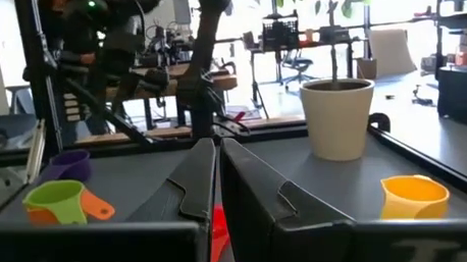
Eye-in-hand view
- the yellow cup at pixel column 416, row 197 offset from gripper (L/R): right 10.9 in
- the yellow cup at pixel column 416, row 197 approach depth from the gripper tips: 10.1 in
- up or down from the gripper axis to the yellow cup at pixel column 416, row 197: down
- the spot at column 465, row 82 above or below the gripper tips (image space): above
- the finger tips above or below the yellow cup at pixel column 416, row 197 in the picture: above
